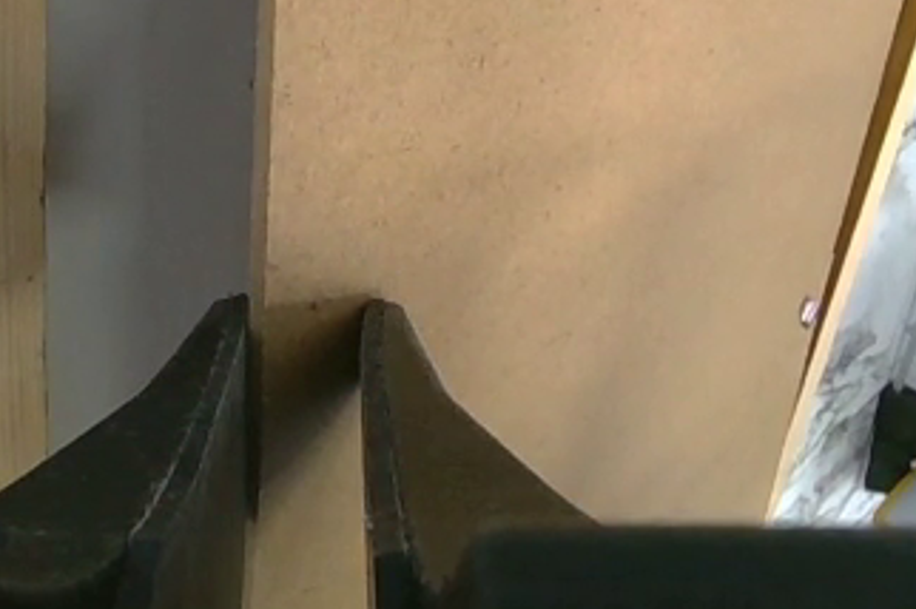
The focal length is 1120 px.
i need the depth for the brown back board @ column 664, row 61
0.212 metres
Which way should the end effector shift to line up with the brown back board @ column 664, row 61, left or right?
right
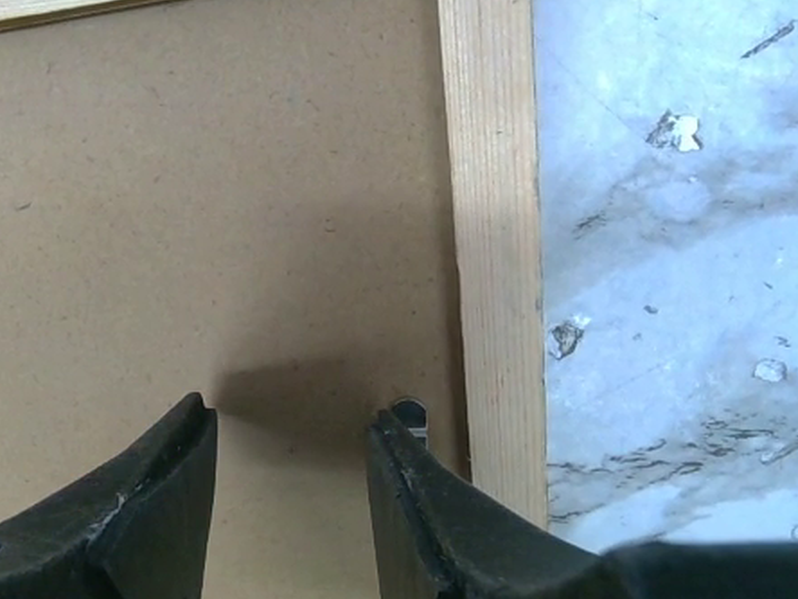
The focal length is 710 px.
i need the depth for the back board @ column 60, row 222
0.151 metres
Which way should the end effector shift to line up with the back board @ column 60, row 222, left or right?
left
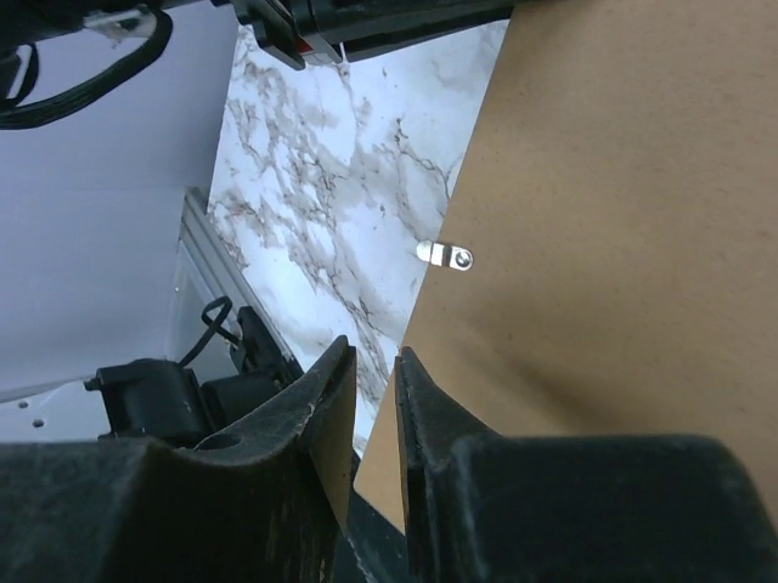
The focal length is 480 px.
i need the depth for the back board @ column 608, row 219
0.128 metres
Which way should the end effector shift to line up with the back board @ column 608, row 219, left or right?
right
